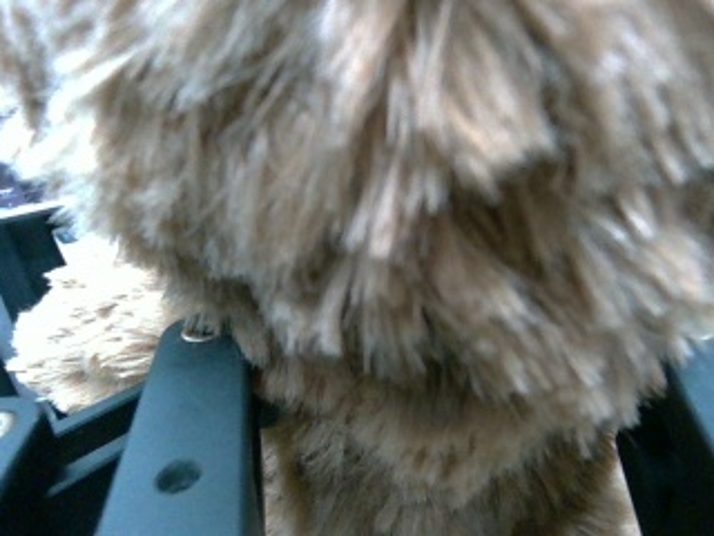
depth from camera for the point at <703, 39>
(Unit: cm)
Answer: 4.5 centimeters
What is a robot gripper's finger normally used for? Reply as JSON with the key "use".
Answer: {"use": "gripping and holding objects"}
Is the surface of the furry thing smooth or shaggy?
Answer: It is shaggy, with tufts sticking out in clumps.
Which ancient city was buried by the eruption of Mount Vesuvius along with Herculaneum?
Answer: Pompeii
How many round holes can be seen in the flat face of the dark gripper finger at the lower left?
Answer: One hole
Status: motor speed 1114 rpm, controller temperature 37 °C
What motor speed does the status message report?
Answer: The status message reports a motor speed of 1114 rpm.
